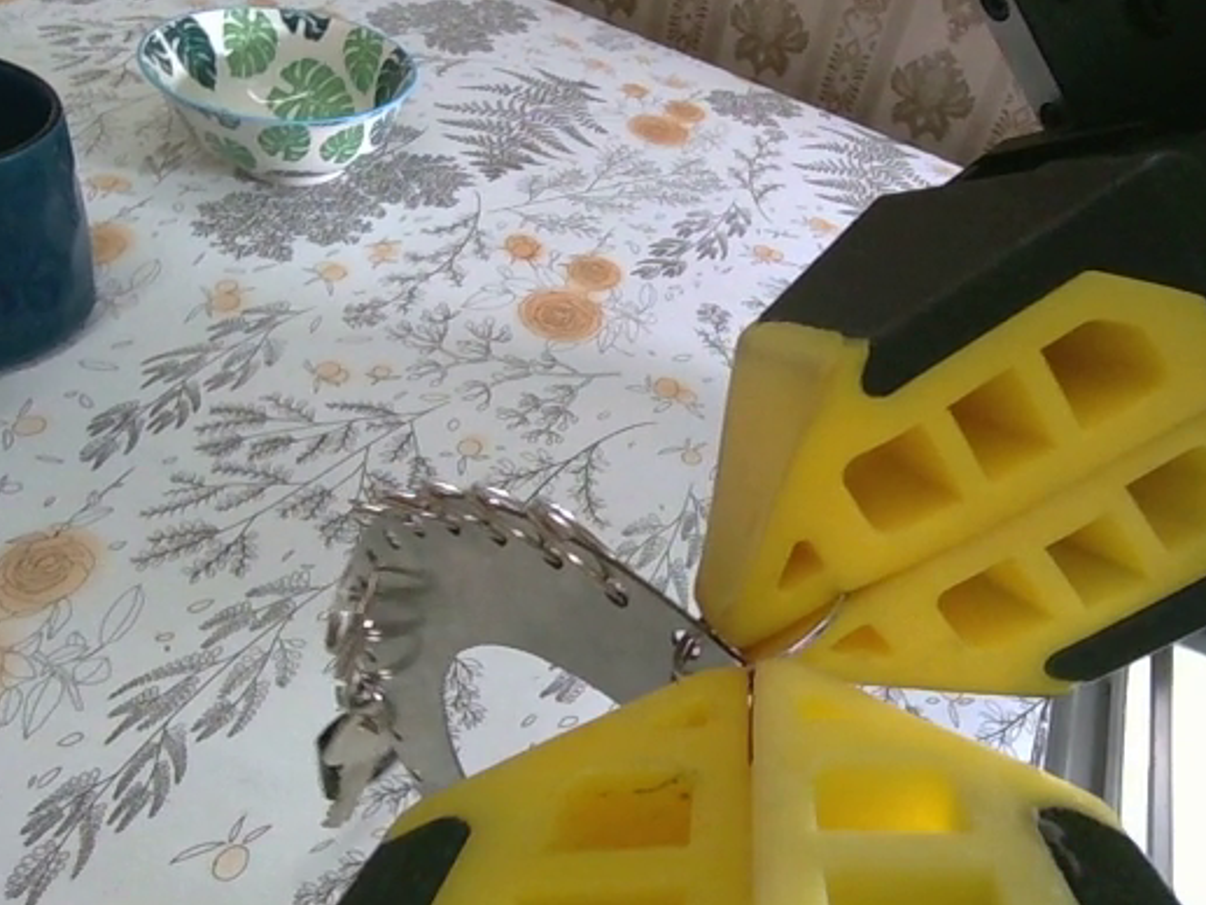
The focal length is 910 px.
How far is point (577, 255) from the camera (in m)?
0.470
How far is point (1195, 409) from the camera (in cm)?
9.3
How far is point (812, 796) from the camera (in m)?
0.069
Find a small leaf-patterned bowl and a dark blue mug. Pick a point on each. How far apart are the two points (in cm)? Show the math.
Small leaf-patterned bowl: at (290, 96), depth ≈ 48.6 cm
Dark blue mug: at (36, 232), depth ≈ 30.9 cm
Gap in the image plane ≈ 10.2 cm
Depth gap = 48.6 − 30.9 = 17.7 cm
Total distance = √(gap in the image plane² + depth gap²) = √(10.2² + 17.7²) = 20.4 cm
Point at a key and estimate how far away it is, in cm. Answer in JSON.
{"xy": [358, 752], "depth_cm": 13.5}
